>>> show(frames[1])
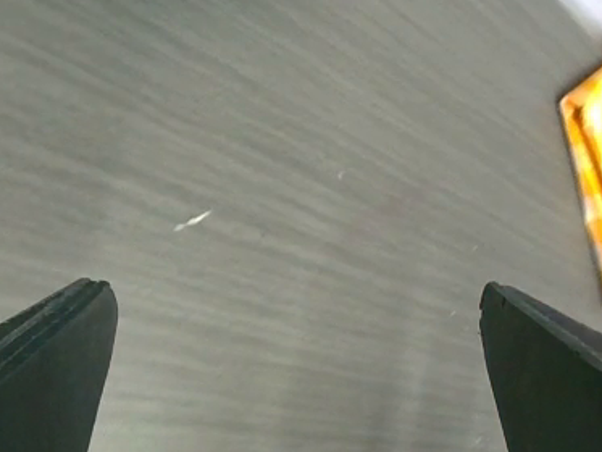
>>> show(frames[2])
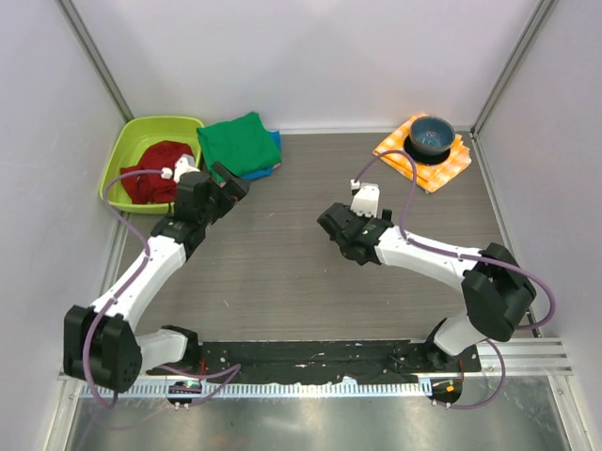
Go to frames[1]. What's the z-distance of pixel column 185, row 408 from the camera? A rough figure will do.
33cm
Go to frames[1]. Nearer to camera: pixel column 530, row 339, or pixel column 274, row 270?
Pixel column 530, row 339
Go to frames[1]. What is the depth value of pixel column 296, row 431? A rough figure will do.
38cm
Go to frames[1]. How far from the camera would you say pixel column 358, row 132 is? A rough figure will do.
42cm
